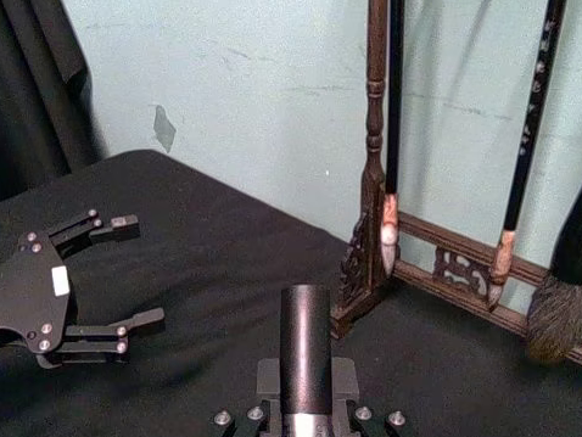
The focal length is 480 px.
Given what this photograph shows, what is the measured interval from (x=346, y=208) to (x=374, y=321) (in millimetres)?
131

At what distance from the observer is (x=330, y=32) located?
0.414 m

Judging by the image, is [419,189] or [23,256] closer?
[23,256]

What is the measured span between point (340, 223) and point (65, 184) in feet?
1.357

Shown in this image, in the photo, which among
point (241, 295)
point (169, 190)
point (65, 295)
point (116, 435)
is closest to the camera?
point (65, 295)

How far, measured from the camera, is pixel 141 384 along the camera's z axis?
1.262ft

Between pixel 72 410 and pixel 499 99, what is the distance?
392 millimetres

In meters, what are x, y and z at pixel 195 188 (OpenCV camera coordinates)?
(-0.129, -0.041, 0.644)

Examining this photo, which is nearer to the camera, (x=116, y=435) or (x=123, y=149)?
(x=116, y=435)

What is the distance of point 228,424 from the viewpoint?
0.133m

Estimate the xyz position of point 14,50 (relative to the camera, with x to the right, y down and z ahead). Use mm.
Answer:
(-452, -274, 770)

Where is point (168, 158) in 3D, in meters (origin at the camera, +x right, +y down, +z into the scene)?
(-0.187, -0.091, 0.729)

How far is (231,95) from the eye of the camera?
55.7cm

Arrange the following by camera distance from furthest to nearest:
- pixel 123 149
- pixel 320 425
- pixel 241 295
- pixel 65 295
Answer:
pixel 123 149 → pixel 241 295 → pixel 65 295 → pixel 320 425

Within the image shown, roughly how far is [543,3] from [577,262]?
0.507 ft

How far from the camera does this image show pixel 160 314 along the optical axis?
0.290 meters

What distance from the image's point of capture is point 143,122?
29.92 inches

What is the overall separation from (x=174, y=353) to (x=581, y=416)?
31.1 centimetres

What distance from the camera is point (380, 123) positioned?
333 millimetres

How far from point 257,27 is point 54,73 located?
19.91 inches

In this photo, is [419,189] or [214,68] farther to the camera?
[214,68]

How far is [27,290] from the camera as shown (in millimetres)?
279

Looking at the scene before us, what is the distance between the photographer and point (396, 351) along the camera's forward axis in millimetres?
390
